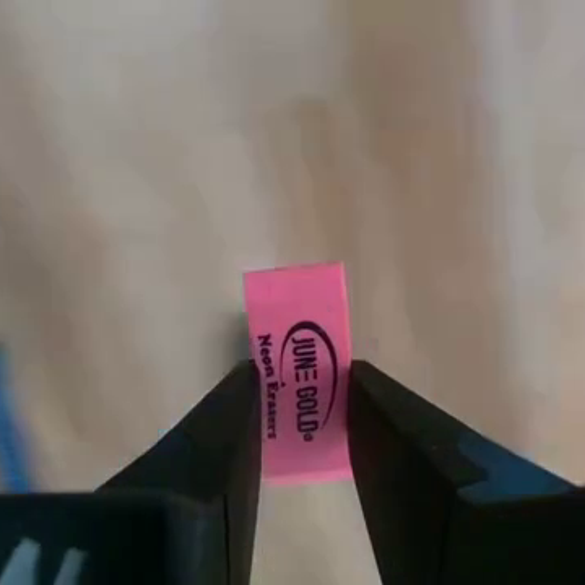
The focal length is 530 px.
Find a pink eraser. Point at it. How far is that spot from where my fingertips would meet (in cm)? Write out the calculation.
Where the fingertips would meet: at (309, 382), depth: about 10.9 cm
Pink eraser: at (296, 351), depth: about 9.6 cm
Forward = object depth - fingertip depth = 9.6 - 10.9 = -1.3 cm
Right of the fingertips: about -0.4 cm
Down from the fingertips: about -0.8 cm
Distance = sqrt(forward^2 + right^2 + down^2) = sqrt((-1.3)^2 + (-0.4)^2 + (-0.8)^2) = 1.6 cm
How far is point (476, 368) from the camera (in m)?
0.166
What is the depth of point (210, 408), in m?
0.081
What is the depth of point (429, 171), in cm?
14.3
